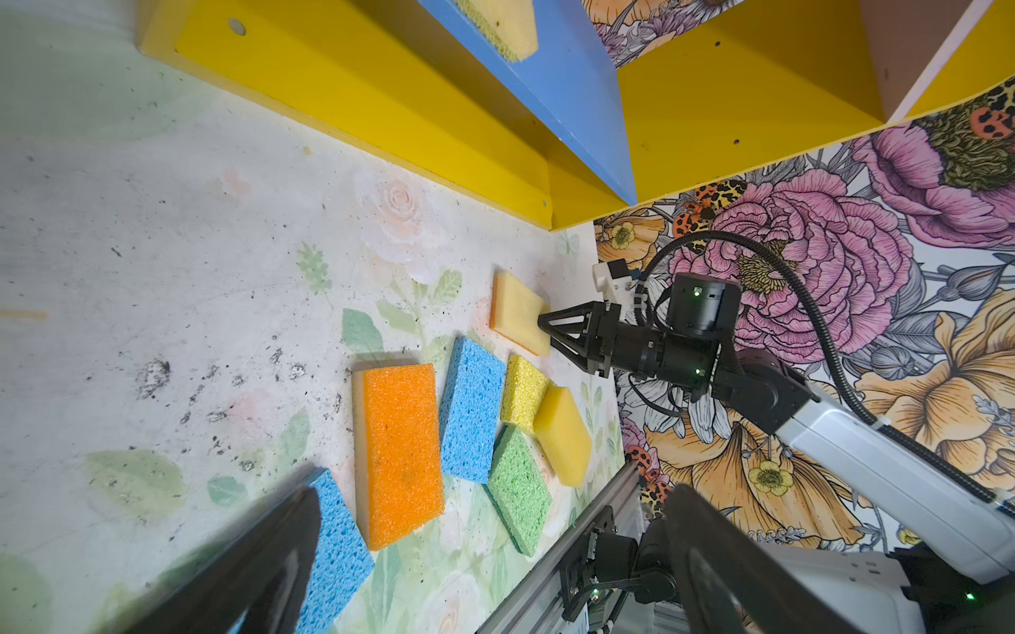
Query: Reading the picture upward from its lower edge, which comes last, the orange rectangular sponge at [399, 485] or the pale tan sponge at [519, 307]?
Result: The pale tan sponge
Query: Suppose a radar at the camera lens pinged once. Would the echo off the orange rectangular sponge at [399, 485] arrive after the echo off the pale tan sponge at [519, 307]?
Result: No
